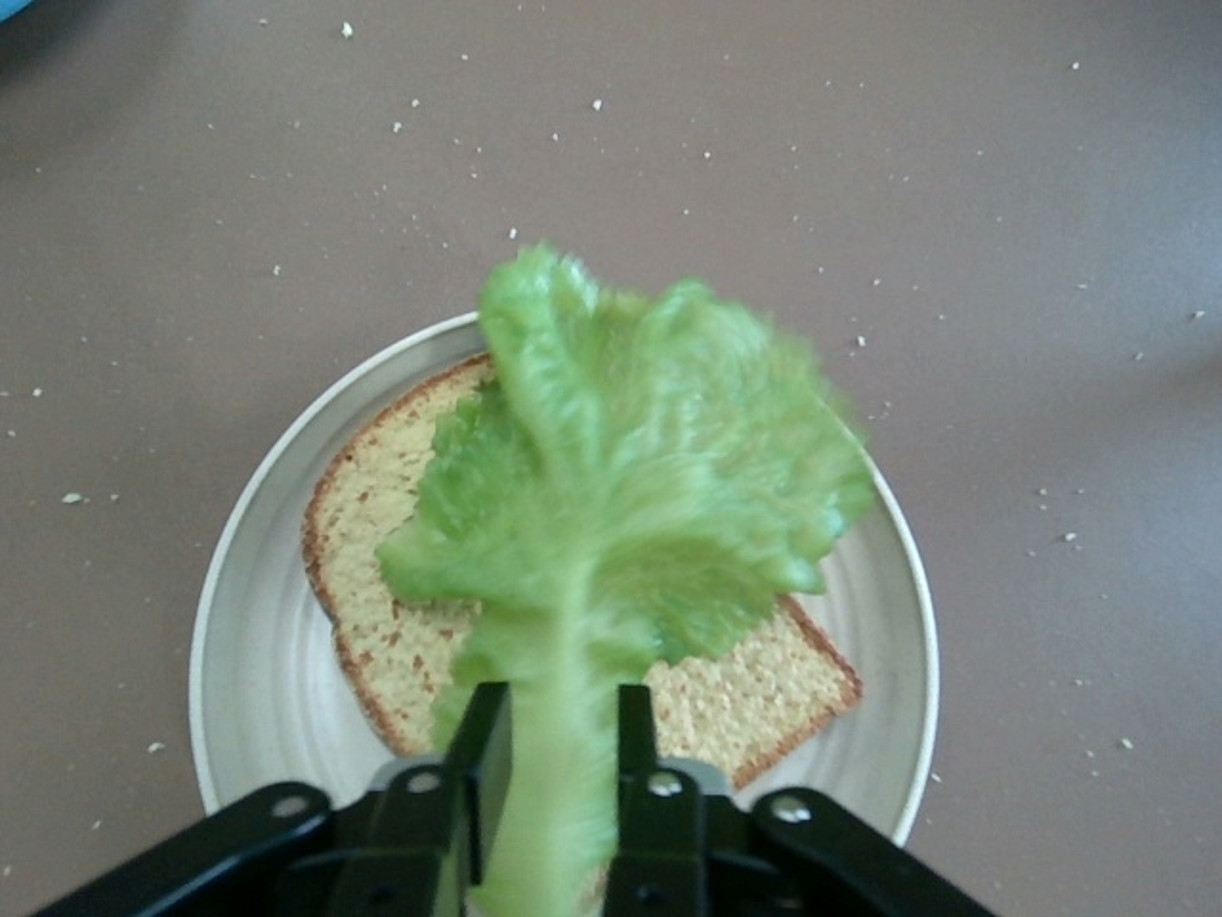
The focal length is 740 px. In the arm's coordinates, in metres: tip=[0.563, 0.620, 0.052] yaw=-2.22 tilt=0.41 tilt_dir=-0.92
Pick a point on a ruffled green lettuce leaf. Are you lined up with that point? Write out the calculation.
Ruffled green lettuce leaf: pixel (631, 495)
Spot straight below the gripper: (567, 730)
Offset right in the image ≈ 0.016 m
Offset up in the image ≈ 0.053 m
Image right, in the arm's axes = (cos(yaw), sin(yaw)) = (cos(-2.22), sin(-2.22)) = (-0.605, -0.797)
Image up, in the arm's axes = (-sin(yaw), cos(yaw)) = (0.797, -0.605)
Move = offset right * image right + offset up * image up = 0.016 * (-0.605, -0.797) + 0.053 * (0.797, -0.605) = (0.033, -0.045) m
New position = tip + move = (0.563, 0.620) + (0.033, -0.045) = (0.596, 0.575) m
Length of the move = sqrt(0.033^2 + (-0.045)^2) = 0.056 m
Lined up (within 0.02 m)? 0.056 >= 0.02, so no
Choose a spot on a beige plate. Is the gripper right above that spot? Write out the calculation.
Beige plate: pixel (260, 648)
Spot straight below the gripper: (567, 730)
Offset right in the image ≈ -0.078 m
Offset up in the image ≈ 0.020 m
Image right, in the arm's axes = (cos(yaw), sin(yaw)) = (cos(-2.22), sin(-2.22)) = (-0.605, -0.797)
Image up, in the arm's axes = (-sin(yaw), cos(yaw)) = (0.797, -0.605)
Move = offset right * image right + offset up * image up = -0.078 * (-0.605, -0.797) + 0.020 * (0.797, -0.605) = (0.063, 0.050) m
New position = tip + move = (0.563, 0.620) + (0.063, 0.050) = (0.626, 0.670) m
Length of the move = sqrt(0.063^2 + 0.050^2) = 0.080 m
Lined up (within 0.02 m)? 0.080 >= 0.02, so no
